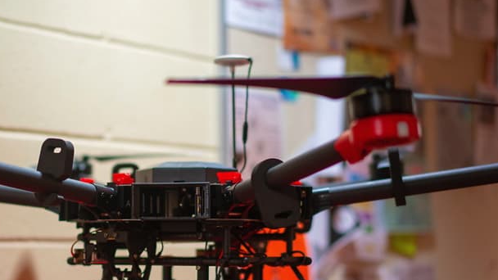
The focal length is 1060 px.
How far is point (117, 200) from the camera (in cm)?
175.1
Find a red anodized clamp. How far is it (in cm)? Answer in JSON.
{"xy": [376, 135], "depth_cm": 142.0}
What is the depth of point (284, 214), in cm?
160.0
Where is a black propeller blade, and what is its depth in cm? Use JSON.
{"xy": [329, 87], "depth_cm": 151.2}
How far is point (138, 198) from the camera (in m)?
1.72
